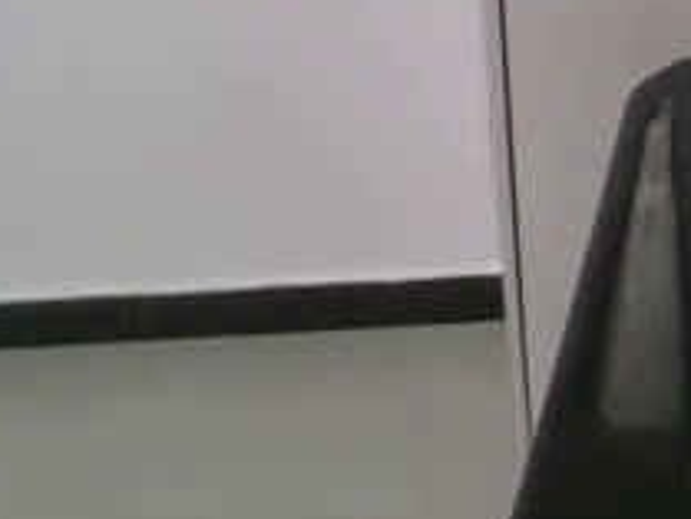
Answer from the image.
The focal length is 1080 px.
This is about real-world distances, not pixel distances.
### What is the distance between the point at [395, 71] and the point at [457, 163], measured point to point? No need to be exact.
About 113 millimeters.

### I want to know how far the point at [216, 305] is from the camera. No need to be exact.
About 1089 millimeters.

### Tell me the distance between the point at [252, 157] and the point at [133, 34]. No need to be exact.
About 145 millimeters.

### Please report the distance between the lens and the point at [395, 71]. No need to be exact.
About 871 millimeters.

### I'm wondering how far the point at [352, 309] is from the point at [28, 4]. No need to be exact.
About 400 millimeters.

